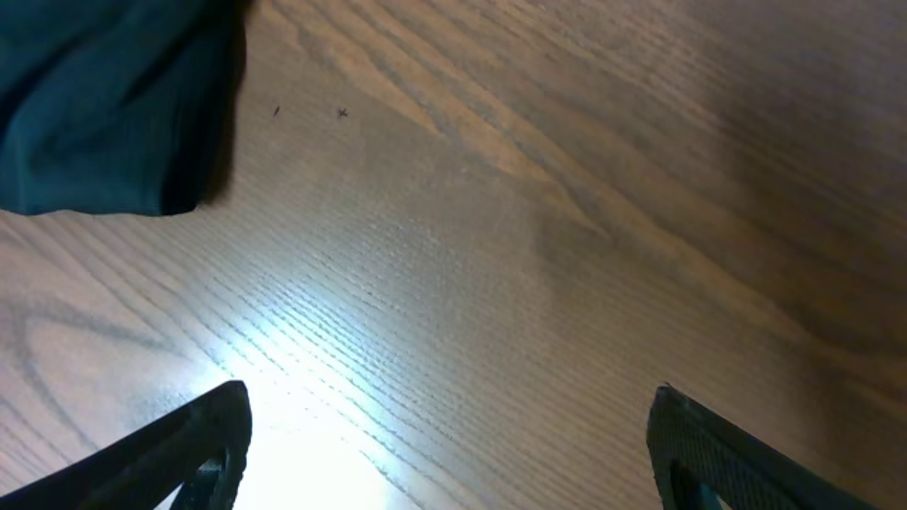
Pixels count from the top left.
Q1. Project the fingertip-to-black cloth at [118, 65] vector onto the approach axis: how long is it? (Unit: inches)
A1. ~8.0 inches

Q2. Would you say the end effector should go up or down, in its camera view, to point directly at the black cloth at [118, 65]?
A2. Up

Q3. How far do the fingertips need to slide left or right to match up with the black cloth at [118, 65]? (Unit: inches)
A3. Left: 7.4 inches

